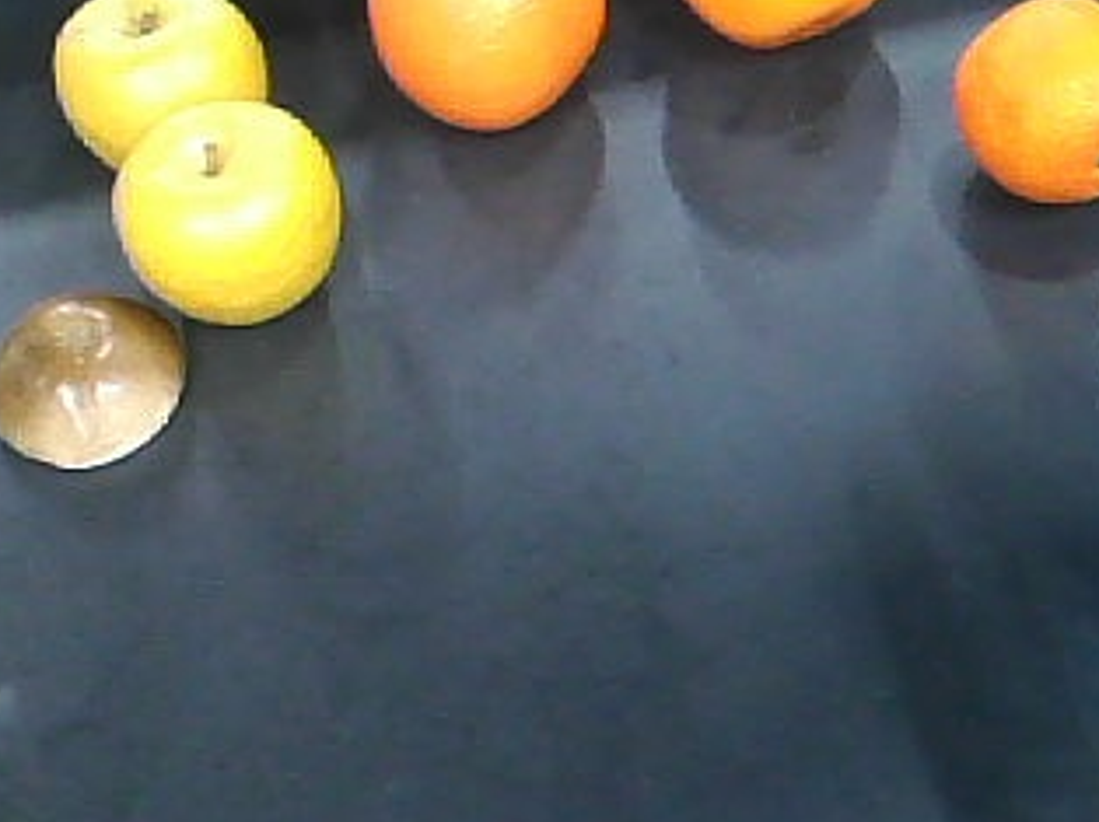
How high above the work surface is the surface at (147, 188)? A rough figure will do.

roughly 6 centimetres

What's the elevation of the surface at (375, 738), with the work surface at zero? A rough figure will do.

roughly 0 centimetres

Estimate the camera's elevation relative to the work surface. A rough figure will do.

roughly 49 centimetres

